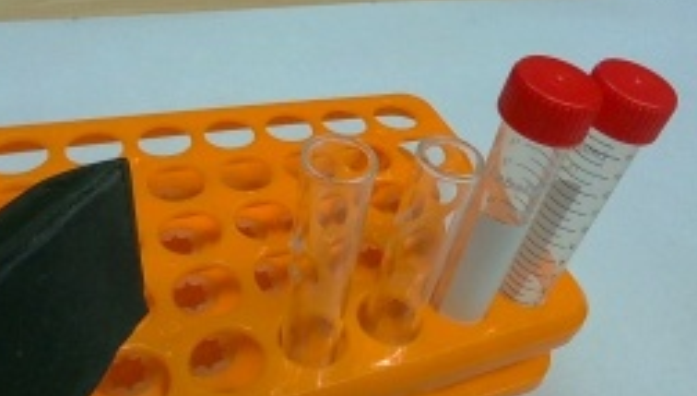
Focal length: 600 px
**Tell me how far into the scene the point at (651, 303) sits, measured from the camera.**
0.254 metres.

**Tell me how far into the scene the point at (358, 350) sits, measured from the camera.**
0.161 metres.

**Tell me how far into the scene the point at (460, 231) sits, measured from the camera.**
0.157 metres.

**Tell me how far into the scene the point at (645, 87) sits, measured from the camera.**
0.137 metres.

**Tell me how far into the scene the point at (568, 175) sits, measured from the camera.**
0.151 metres.

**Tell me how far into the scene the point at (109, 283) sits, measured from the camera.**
0.081 metres.

